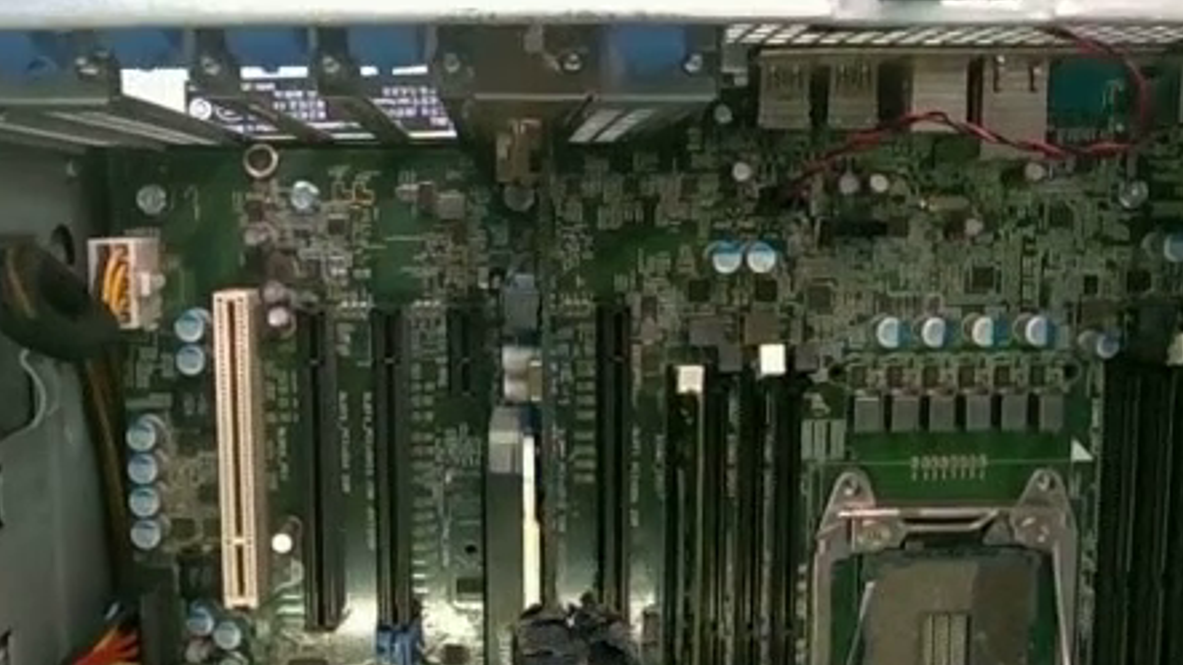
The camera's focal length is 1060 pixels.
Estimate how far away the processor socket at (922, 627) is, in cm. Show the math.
True size: about 7.3 cm
Edges: (813, 627), (1072, 627)
Apparent size = 1072 - 813 = 259 px
Depth = focal length * true size / apparent size = 1060 * 7.3 / 259 = 29.9 cm
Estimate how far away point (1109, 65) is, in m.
0.275
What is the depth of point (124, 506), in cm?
29.3
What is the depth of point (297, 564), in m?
0.294
